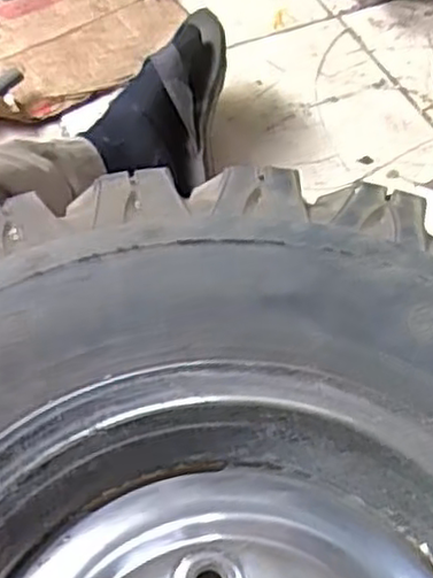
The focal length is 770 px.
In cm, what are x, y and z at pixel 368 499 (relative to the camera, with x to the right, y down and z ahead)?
(10.5, 14.5, 52.8)

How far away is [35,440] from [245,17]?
66.3 cm

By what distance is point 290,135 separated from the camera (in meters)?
0.875

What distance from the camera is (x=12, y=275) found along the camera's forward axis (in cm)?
52.9

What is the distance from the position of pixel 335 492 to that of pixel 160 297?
0.183 meters

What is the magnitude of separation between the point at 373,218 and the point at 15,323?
0.872ft

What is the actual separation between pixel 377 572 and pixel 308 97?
1.909ft

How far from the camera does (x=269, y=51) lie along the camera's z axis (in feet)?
3.093

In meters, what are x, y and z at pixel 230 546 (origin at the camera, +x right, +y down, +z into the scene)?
(0.009, 0.163, 0.487)

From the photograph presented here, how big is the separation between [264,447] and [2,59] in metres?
0.608

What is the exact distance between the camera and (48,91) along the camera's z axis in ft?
2.947

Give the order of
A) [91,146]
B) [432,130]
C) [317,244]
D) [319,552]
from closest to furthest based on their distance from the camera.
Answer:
[319,552] < [317,244] < [91,146] < [432,130]

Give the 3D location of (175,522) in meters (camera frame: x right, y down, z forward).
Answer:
(-0.026, 0.147, 0.486)

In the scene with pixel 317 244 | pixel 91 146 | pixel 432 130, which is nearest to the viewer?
pixel 317 244

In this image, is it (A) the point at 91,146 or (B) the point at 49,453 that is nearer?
(B) the point at 49,453

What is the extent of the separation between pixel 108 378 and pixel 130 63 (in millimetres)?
531

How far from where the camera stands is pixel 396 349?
51.1 centimetres

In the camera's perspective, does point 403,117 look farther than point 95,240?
Yes

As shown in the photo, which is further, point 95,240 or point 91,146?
point 91,146

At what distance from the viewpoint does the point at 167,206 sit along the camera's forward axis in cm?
57.4

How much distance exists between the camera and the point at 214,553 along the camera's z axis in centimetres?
48.4

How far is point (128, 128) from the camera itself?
764 mm

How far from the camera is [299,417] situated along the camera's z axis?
53.8 cm
